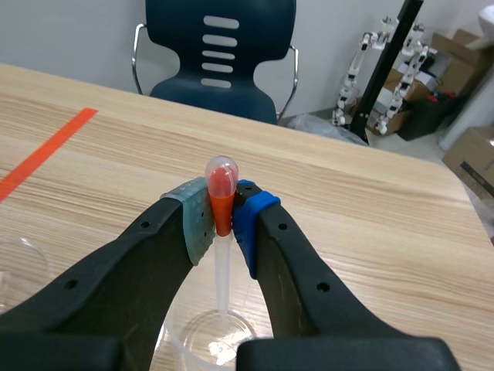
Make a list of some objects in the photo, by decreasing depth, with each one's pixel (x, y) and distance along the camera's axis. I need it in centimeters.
- cardboard box: [431, 83], 186.5 cm
- cardboard box: [462, 68], 178.2 cm
- cardboard box: [417, 90], 176.7 cm
- cardboard box: [384, 97], 176.5 cm
- clear plastic bag: [304, 122], 169.7 cm
- cardboard box: [471, 158], 167.0 cm
- dark blue chair: [218, 45], 99.1 cm
- orange tape strip: [25, 169], 32.1 cm
- clear plastic cup: [24, 267], 24.9 cm
- clear plastic cup: [201, 338], 23.4 cm

